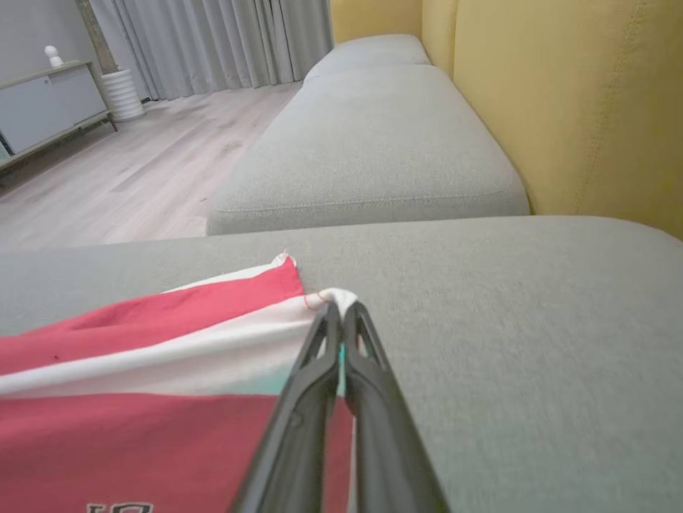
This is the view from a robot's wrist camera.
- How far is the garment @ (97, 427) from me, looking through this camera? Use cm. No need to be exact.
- About 19 cm.
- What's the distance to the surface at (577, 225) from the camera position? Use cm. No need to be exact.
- About 40 cm.
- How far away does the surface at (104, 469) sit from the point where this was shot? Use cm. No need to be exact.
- About 18 cm.
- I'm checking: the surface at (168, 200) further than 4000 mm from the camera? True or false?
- False.
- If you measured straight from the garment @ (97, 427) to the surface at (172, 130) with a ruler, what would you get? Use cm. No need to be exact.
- About 280 cm.
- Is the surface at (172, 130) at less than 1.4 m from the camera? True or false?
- False.
